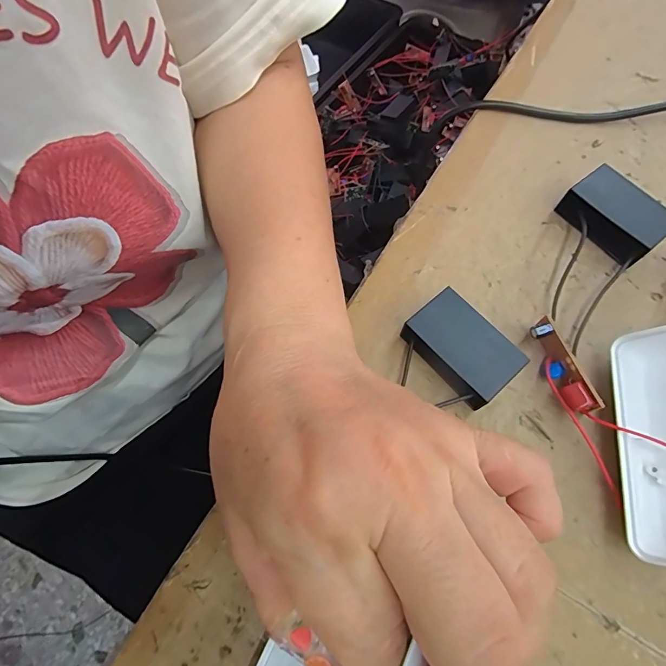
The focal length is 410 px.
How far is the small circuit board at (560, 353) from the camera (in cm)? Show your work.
Endpoints: (535, 324), (591, 412)
Actual size ≈ 4.6 cm
Size in the image = √((591 − 535)² + (412 − 324)²) = 104 px
Distance from the camera = focal length × actual size / size in the image = 410 × 4.6 / 104 = 18.1 cm
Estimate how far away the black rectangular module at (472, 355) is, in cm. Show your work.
Endpoints: (423, 306), (504, 387)
Actual size ≈ 5.2 cm
Size in the image = √((504 − 423)² + (387 − 306)²) = 115 px
Distance from the camera = focal length × actual size / size in the image = 410 × 5.2 / 115 = 18.5 cm
